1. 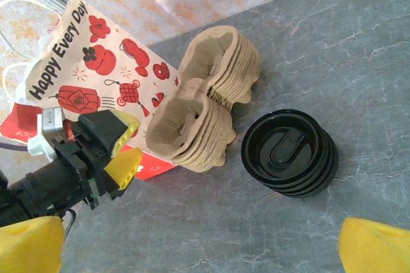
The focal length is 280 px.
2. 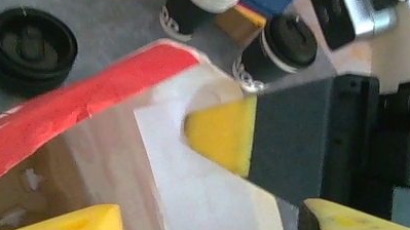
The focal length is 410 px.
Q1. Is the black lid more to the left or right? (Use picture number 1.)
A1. right

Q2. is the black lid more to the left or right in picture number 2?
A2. left

